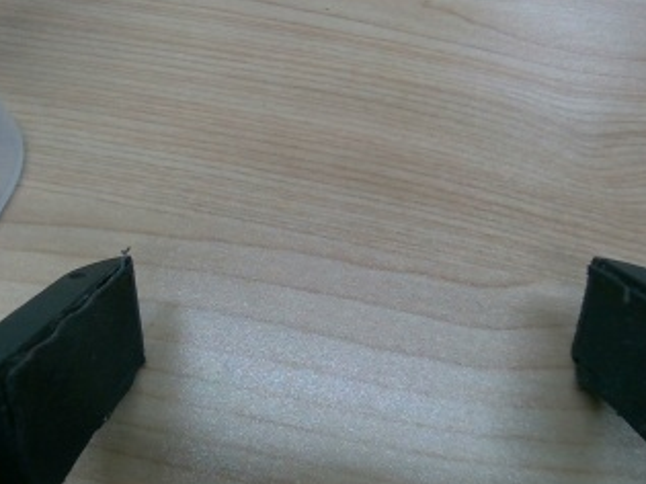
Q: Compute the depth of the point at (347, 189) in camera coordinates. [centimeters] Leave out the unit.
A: 11.8
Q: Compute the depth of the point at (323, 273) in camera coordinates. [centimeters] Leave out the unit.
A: 10.7
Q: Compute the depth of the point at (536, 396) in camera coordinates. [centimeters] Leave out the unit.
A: 9.5
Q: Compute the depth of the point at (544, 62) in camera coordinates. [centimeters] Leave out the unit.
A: 13.9
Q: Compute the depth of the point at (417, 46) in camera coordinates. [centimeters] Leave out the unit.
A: 14.3
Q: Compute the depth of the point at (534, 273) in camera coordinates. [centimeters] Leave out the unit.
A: 10.8
